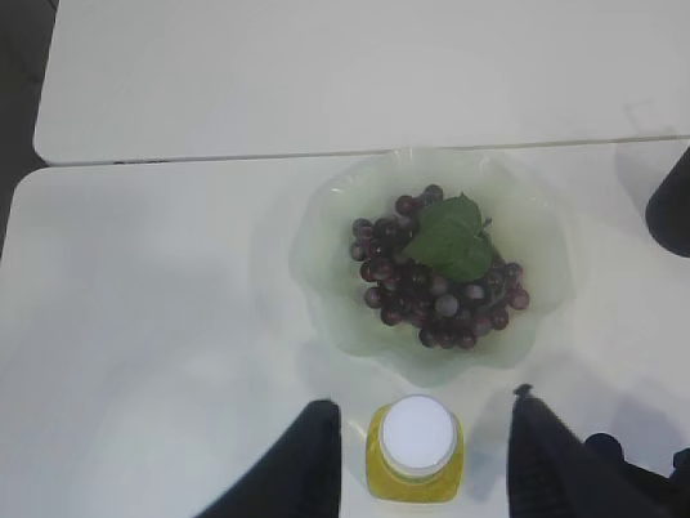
depth at the yellow bottle (cm): 32.5
